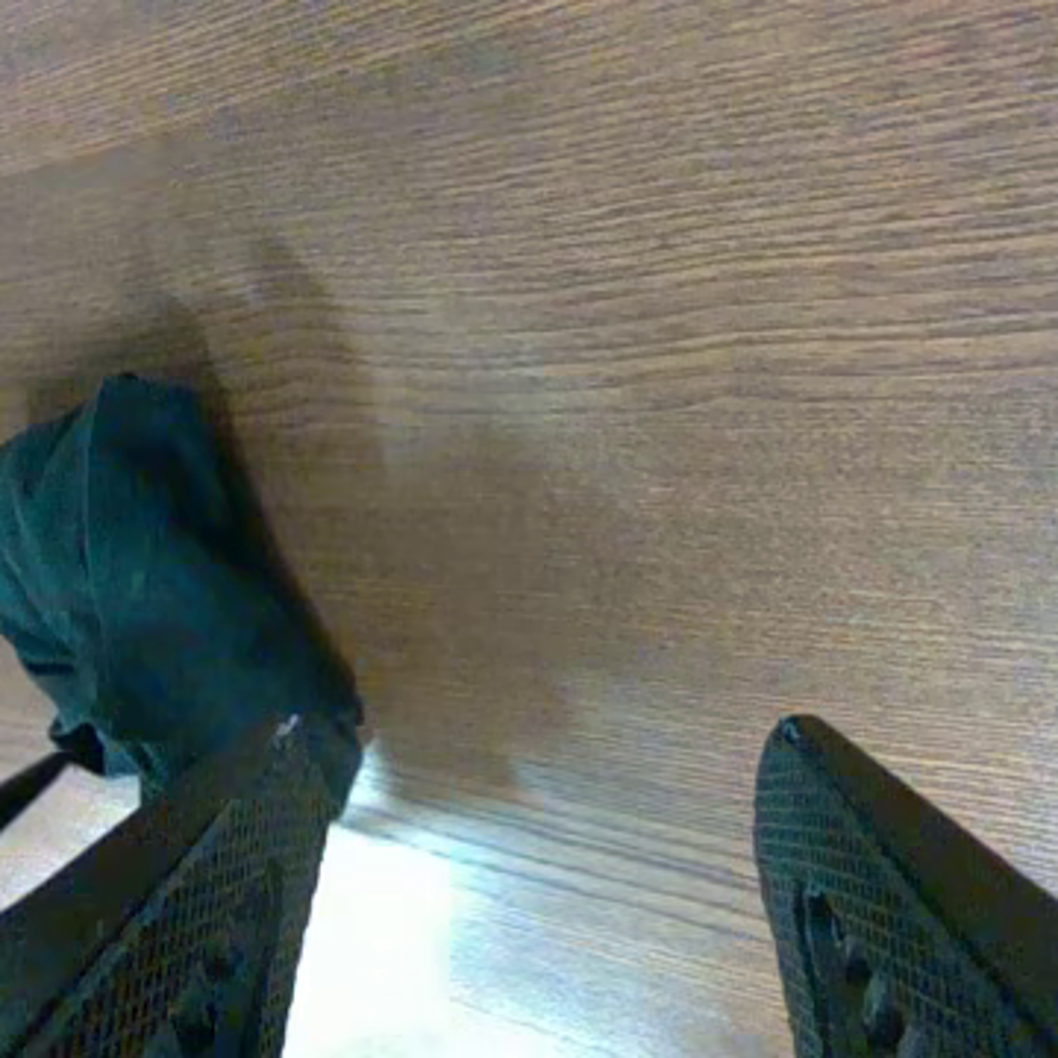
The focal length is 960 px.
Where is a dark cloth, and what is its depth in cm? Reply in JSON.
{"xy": [104, 542], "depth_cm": 30.9}
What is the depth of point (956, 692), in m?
0.249
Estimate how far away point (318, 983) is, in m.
0.424
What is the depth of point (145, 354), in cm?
36.3
